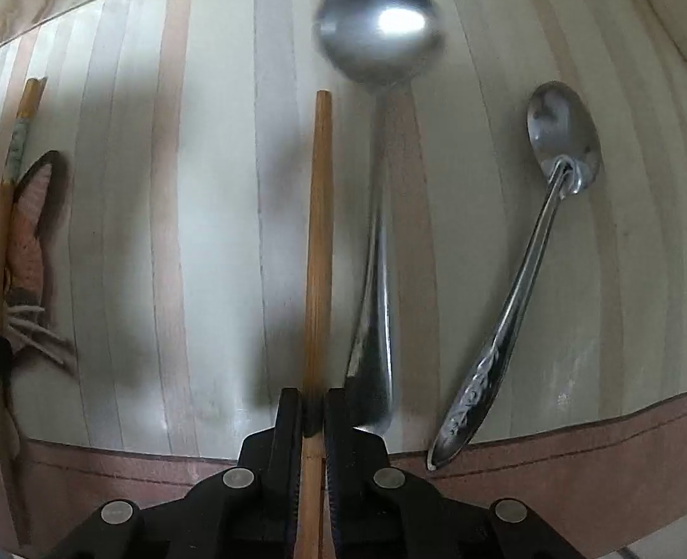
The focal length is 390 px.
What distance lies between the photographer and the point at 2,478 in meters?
0.12

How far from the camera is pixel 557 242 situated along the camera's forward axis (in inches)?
5.52

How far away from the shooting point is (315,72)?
0.450 ft

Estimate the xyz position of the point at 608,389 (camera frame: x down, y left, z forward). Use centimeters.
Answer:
(4.6, -11.7, 14.0)

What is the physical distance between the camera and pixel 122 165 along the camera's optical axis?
0.14 m

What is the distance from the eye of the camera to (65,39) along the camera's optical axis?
13.4 cm

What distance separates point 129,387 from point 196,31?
0.15 meters

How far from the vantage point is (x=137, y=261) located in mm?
135

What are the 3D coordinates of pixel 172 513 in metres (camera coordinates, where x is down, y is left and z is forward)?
(0.046, 0.033, 0.063)

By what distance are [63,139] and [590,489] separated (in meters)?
0.28

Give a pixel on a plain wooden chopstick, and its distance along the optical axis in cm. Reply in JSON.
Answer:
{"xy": [319, 249], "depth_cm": 13.1}

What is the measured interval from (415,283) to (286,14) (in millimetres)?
120

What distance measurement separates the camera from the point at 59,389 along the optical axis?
0.13 meters

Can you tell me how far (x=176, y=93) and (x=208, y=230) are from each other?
6.0cm

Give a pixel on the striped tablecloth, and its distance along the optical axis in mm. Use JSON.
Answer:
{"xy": [200, 185], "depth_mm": 136}

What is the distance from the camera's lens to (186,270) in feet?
0.44
